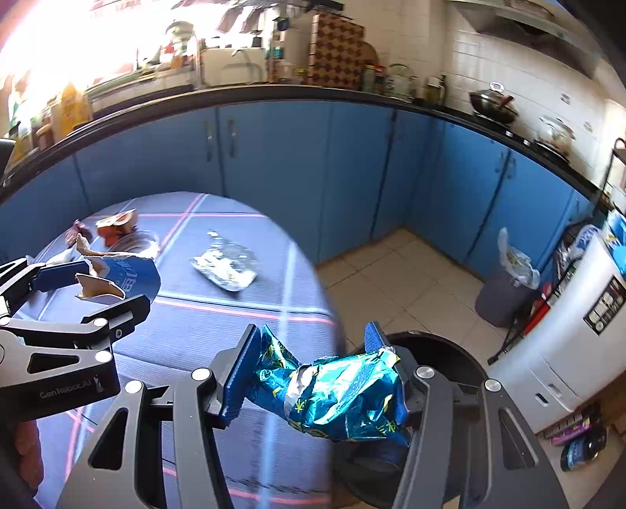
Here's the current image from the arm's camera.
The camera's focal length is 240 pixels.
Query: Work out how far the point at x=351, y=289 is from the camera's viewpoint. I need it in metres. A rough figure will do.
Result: About 1.06 m.
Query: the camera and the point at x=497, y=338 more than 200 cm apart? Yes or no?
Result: No.
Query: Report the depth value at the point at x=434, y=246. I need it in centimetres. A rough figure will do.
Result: About 136 cm.
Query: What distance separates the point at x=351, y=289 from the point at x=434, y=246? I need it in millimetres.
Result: About 687 mm.
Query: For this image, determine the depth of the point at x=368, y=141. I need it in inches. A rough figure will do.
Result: About 33 in.
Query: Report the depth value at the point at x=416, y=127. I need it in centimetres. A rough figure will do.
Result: About 96 cm.
